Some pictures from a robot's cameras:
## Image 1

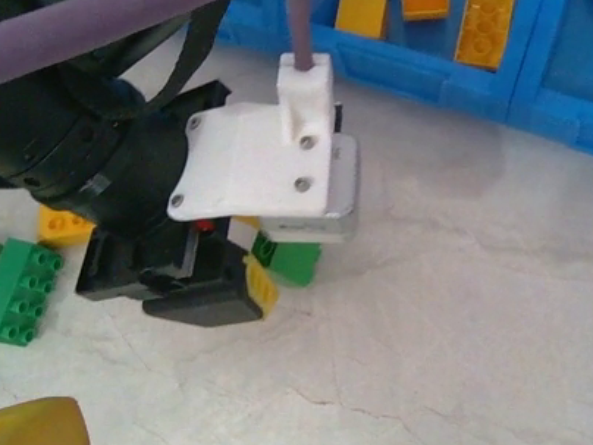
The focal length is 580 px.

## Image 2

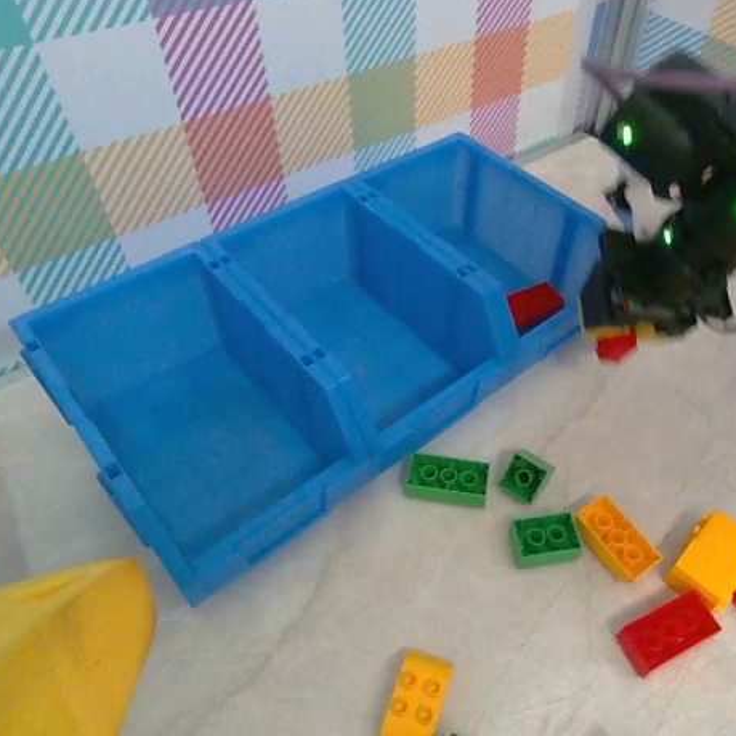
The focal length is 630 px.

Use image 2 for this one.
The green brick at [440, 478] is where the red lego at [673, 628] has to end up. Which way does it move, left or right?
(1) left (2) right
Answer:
1
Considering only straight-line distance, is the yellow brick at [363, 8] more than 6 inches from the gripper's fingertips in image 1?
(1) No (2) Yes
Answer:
2
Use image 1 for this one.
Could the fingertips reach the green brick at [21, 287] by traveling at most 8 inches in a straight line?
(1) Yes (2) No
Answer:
2
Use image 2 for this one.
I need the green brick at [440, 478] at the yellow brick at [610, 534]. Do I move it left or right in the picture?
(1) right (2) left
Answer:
1
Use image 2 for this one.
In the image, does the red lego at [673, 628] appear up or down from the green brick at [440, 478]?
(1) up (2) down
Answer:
2
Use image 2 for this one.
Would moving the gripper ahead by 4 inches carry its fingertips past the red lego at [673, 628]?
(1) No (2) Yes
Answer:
1
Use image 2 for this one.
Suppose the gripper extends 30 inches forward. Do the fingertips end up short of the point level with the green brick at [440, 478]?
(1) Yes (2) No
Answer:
2
